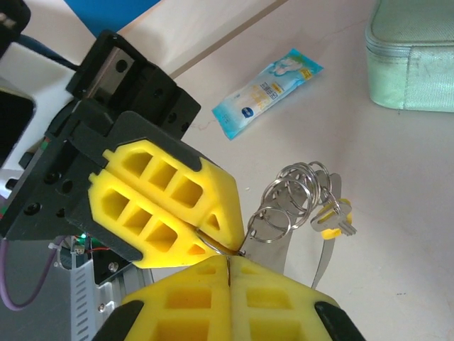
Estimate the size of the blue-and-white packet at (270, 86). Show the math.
Real span ≈ 17.3 cm
Opposite edges: (221, 124), (307, 58)
Span in pixels = sqrt((307 - 221)^2 + (124 - 58)^2) = 108 px
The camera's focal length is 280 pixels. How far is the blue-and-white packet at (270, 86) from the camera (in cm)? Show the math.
Depth = focal length * real span / span in pixels = 280 * 17.3 / 108 = 44.9 cm
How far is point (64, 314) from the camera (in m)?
0.382
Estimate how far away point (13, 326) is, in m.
0.408
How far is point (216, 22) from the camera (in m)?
0.619
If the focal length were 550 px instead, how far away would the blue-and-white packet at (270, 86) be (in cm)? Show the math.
Depth = focal length * real span / span in pixels = 550 * 17.3 / 108 = 88.1 cm
